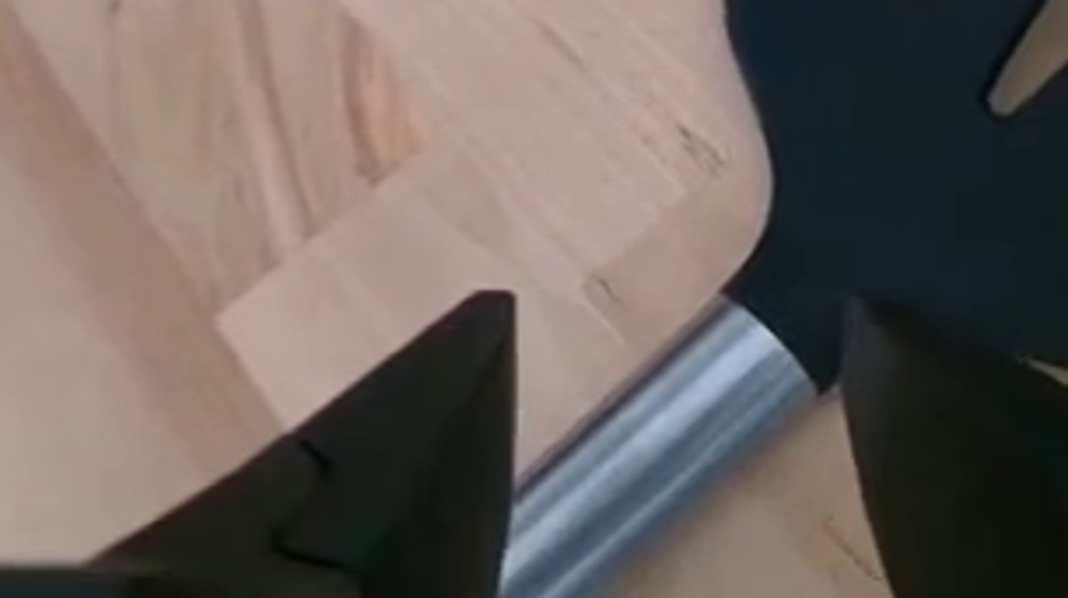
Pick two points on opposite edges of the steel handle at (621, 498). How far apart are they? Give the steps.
True size ≈ 1.6 cm
Edge pixels: (571, 442), (656, 536)
Size in the image = sqrt((656 - 571)^2 + (536 - 442)^2) = 127 px
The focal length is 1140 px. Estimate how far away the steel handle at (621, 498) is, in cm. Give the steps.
Distance from the camera = focal length * true size / size in the image = 1140 * 1.6 / 127 = 14.4 cm
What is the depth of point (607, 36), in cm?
18.0
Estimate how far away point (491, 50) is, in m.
0.18
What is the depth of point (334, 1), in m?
0.19
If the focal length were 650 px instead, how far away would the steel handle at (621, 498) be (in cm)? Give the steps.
Distance from the camera = focal length * true size / size in the image = 650 * 1.6 / 127 = 8.2 cm
